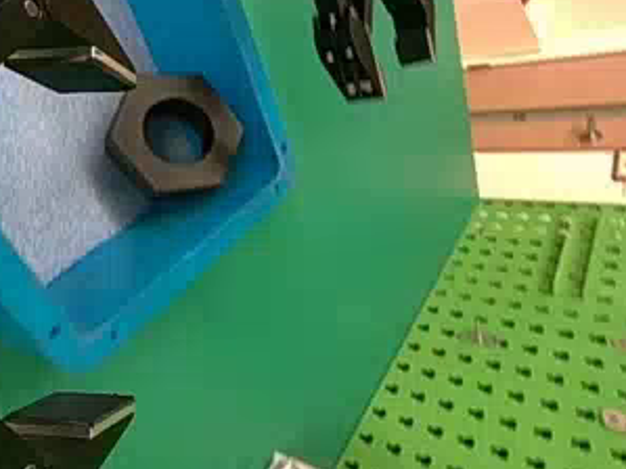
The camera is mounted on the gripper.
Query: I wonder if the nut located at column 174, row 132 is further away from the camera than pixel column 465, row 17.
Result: Nope.
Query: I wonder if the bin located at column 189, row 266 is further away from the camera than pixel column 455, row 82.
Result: Nope.
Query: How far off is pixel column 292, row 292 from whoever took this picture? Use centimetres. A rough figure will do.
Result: 58
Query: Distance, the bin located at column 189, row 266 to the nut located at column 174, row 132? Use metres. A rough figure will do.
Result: 0.14
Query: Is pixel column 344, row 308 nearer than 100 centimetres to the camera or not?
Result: Yep.
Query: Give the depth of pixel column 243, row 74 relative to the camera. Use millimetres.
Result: 354
